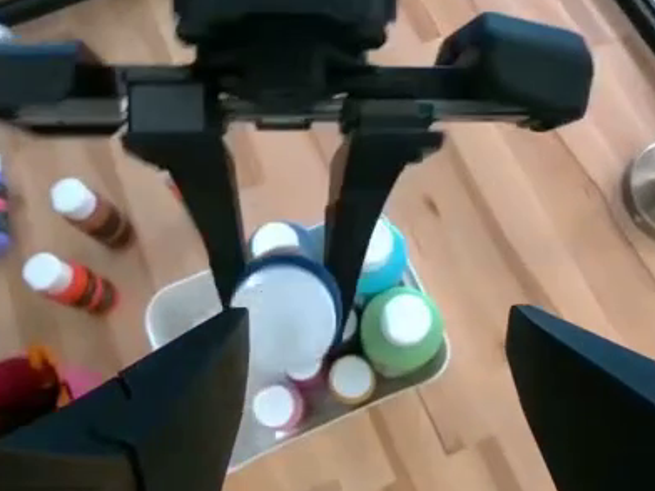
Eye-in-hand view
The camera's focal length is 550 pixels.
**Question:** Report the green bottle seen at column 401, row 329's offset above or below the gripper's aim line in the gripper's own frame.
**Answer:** down by 9.6 centimetres

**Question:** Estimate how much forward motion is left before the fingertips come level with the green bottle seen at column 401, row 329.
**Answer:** around 16.9 centimetres

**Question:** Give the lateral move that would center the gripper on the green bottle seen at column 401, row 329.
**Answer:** right by 2.3 centimetres

